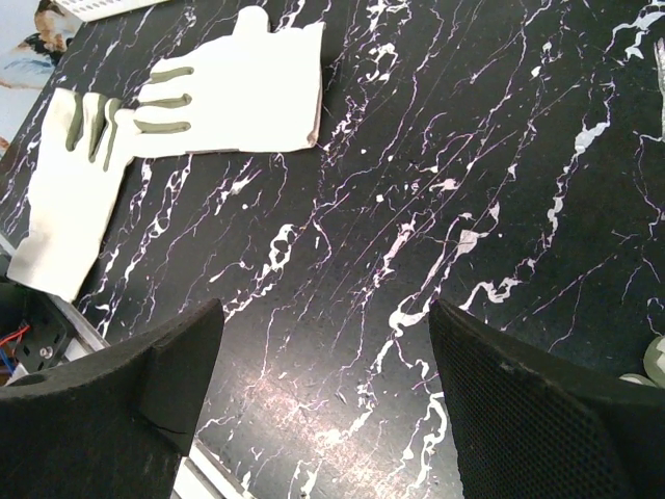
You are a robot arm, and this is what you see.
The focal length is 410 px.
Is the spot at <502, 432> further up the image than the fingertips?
no
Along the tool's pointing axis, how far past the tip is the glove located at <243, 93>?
about 316 millimetres
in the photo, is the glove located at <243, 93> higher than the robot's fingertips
yes
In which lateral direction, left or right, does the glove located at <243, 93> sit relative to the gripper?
left
